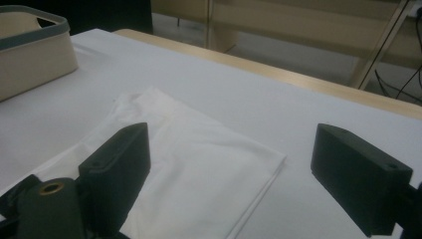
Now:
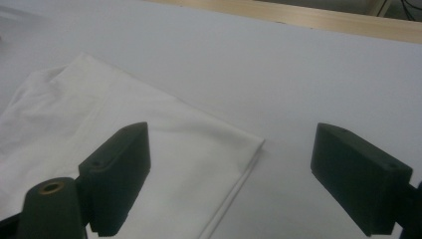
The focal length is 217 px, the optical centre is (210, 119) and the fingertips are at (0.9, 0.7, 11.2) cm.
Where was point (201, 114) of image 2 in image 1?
[240, 135]
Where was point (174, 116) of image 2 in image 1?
[222, 135]
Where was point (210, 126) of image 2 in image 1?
[247, 144]
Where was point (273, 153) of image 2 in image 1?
[292, 167]
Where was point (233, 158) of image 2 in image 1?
[265, 166]
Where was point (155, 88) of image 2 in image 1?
[206, 115]
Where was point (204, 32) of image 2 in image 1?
[236, 83]
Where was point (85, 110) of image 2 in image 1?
[158, 124]
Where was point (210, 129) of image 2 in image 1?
[247, 145]
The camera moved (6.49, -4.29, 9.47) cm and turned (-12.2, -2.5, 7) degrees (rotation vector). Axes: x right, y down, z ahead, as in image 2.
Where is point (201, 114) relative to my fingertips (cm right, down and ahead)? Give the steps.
In image 1: (240, 135)
Lens distortion: small
Without the rotation = (240, 135) rotated by (12.2, 2.5, -7) degrees = (249, 84)
Shift in x = 249 - 201 = 48 px
Pixels from centre = 249 - 210 = 39 px
Depth = (focal length * move right - pixels from centre * move ahead) / shift = (217 * 6.49 - 39 * 9.47) / 48 = (1408.33 - 369.33) / 48 = 1039 / 48 = 21.6 cm
Right of the camera = (x - centre x) * depth / focal length = (201 - 210) * 21.6 / 217 = -0.9 cm
Down from the camera = (y - centre y) * depth / focal length = (114 - 119) * 21.6 / 217 = -0.5 cm
Offset = (right, down, depth) - fingertips = (-0.9, -0.5, 21.6) - (0.9, 0.7, 11.2) = (-1.8, -1.2, 10.4) cm
Between the fingers? no
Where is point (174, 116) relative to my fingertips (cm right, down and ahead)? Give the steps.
In image 1: (222, 135)
Lens distortion: small
Without the rotation = (222, 135) rotated by (12.2, 2.5, -7) degrees = (231, 86)
Shift in x = 231 - 174 = 57 px
Pixels from centre = 231 - 210 = 21 px
Depth = (focal length * move right - pixels from centre * move ahead) / shift = (217 * 6.49 - 21 * 9.47) / 57 = (1408.33 - 198.87) / 57 = 1209.46 / 57 = 21.2 cm
Right of the camera = (x - centre x) * depth / focal length = (174 - 210) * 21.2 / 217 = -3.5 cm
Down from the camera = (y - centre y) * depth / focal length = (116 - 119) * 21.2 / 217 = -0.3 cm
Offset = (right, down, depth) - fingertips = (-3.5, -0.3, 21.2) - (0.9, 0.7, 11.2) = (-4.4, -1.0, 10.0) cm
Between the fingers? no
